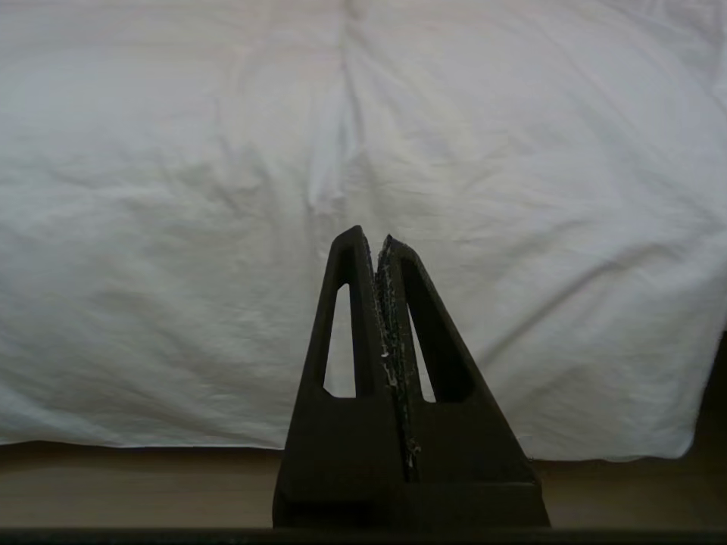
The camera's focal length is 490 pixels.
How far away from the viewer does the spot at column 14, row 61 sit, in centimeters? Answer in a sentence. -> Along the camera's viewing axis, the spot at column 14, row 61 is 56.7cm out.
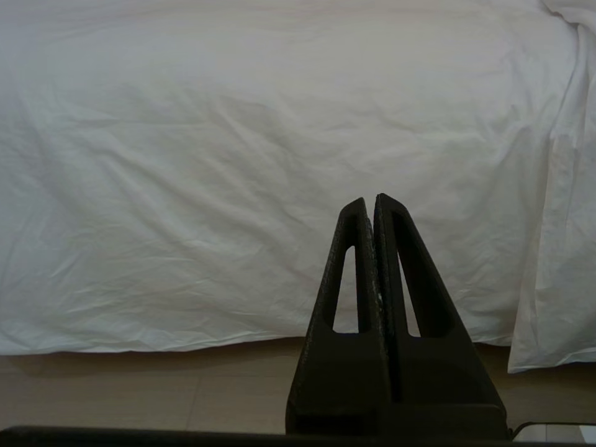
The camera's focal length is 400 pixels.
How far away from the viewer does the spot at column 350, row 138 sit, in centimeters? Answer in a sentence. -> Along the camera's viewing axis, the spot at column 350, row 138 is 51.2cm out.
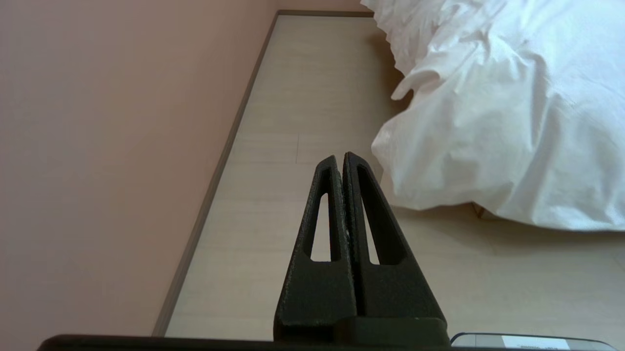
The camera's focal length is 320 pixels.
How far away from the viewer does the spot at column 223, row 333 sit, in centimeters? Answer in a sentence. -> Along the camera's viewing axis, the spot at column 223, row 333 is 74.4cm out.
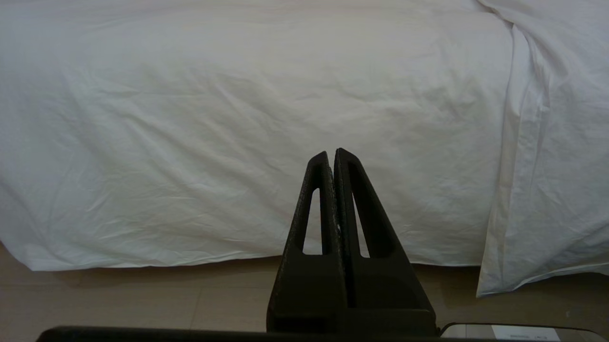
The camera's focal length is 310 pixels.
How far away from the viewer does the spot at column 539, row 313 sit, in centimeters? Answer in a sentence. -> Along the camera's viewing axis, the spot at column 539, row 313 is 76.2cm out.
